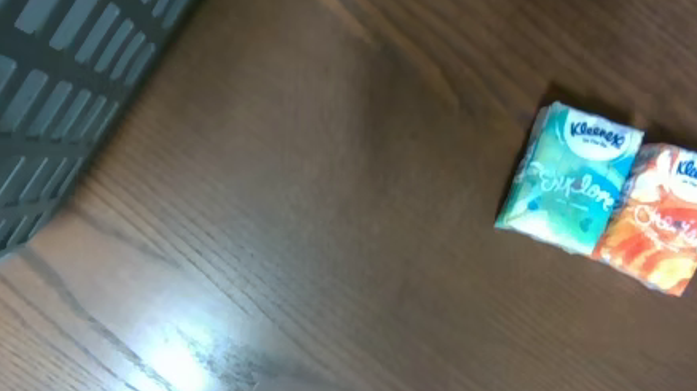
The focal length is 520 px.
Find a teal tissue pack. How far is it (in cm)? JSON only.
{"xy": [562, 199], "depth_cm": 28.3}
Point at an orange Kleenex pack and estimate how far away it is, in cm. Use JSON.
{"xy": [683, 191], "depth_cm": 27.9}
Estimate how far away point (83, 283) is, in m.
0.34
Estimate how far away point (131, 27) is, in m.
0.24
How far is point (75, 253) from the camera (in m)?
0.34
